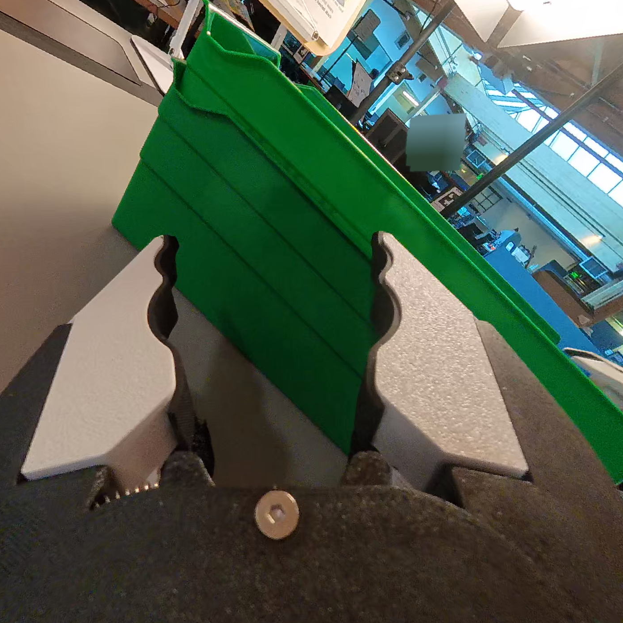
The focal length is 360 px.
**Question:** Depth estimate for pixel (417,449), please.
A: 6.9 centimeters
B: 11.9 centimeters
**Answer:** A

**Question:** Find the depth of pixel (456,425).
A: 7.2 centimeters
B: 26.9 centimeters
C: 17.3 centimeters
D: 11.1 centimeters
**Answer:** A

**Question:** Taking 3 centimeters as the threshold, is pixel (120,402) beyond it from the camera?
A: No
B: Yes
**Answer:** B

